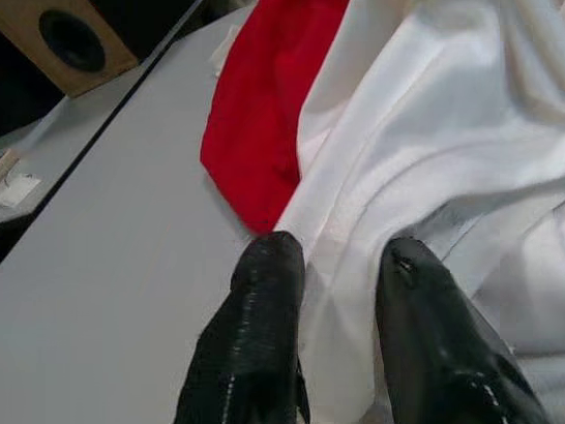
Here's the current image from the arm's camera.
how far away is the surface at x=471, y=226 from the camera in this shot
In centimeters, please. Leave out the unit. 10.6
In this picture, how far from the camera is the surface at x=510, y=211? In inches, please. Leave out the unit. 4.2
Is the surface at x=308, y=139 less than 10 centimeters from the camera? No.
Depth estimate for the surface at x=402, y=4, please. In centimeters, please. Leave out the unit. 13.5
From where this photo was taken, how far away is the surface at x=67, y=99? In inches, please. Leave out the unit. 33.9
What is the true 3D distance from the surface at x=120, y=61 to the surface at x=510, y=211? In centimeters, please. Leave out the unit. 75.2
